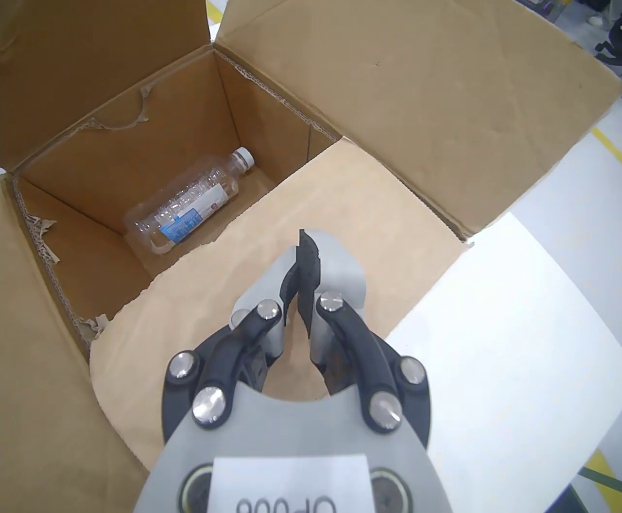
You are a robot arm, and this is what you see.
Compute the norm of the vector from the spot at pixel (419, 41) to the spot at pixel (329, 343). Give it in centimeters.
19.0 cm
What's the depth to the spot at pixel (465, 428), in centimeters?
25.3 cm
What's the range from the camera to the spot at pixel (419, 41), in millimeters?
139 mm
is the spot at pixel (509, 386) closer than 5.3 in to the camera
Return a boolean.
false
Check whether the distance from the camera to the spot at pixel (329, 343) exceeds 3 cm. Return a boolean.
true
